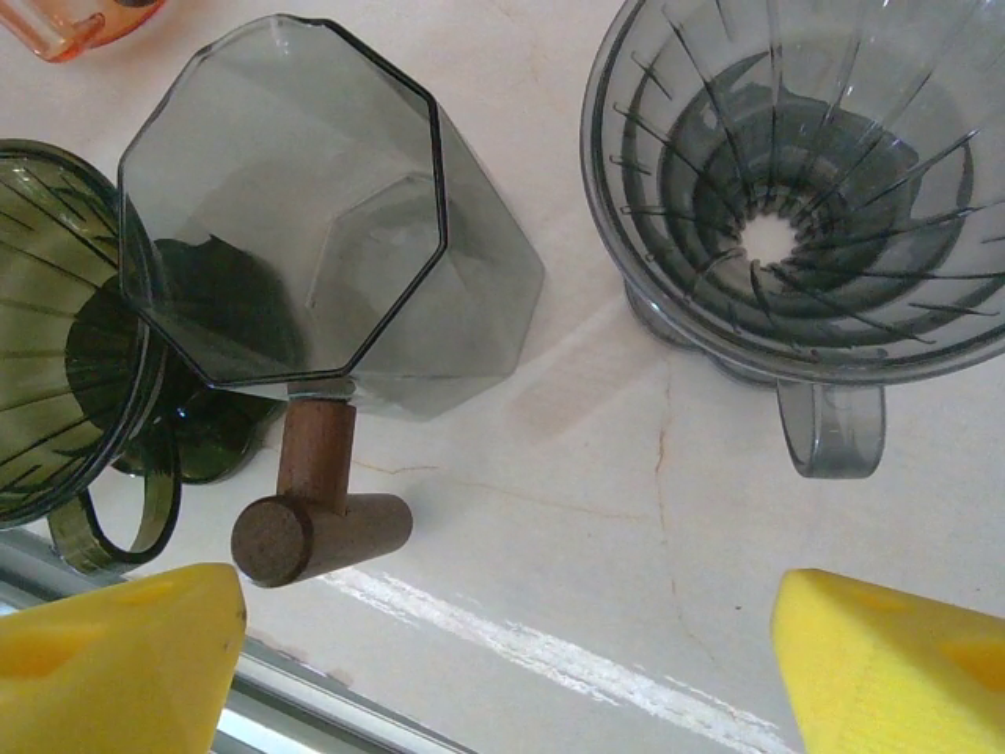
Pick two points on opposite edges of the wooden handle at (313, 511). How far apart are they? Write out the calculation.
Actual size ≈ 3.8 cm
Opposite edges: (285, 419), (332, 569)
Size in the image = √((332 - 285)² + (569 - 419)²) = 157 px
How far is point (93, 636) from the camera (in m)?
0.07
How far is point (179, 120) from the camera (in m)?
0.14
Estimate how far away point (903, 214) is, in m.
0.16
